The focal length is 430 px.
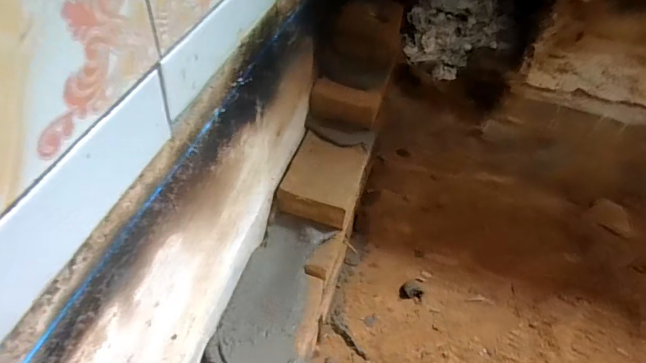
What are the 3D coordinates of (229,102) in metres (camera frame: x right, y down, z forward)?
(-0.088, -0.074, 0.404)

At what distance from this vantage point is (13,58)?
0.16m

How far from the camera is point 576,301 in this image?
79.5cm

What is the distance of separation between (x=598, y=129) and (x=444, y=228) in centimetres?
36.9

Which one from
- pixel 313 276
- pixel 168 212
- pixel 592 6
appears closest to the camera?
pixel 168 212

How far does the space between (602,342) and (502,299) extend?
0.18m

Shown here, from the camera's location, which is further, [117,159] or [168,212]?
[168,212]

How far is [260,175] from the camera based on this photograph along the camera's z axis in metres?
0.57

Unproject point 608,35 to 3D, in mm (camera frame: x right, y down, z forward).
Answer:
(492, -251, 744)

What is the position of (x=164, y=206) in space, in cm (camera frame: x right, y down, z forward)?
(-12.4, 1.9, 33.6)

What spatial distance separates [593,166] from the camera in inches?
36.94

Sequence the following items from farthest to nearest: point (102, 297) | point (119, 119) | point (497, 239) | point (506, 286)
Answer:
point (497, 239) → point (506, 286) → point (102, 297) → point (119, 119)

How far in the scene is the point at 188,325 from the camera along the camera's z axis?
46.1cm

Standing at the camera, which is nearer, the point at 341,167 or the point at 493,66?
the point at 341,167

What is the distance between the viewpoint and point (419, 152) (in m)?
1.01

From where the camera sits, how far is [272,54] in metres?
0.49

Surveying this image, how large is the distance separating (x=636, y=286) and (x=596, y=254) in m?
0.09

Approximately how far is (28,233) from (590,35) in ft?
2.82

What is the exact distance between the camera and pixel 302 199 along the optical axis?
631 mm

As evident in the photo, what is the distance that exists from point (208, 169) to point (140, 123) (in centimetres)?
14.3

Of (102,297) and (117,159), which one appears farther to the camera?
(102,297)

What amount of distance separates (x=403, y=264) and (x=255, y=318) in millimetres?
374

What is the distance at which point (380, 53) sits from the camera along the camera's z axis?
704 mm
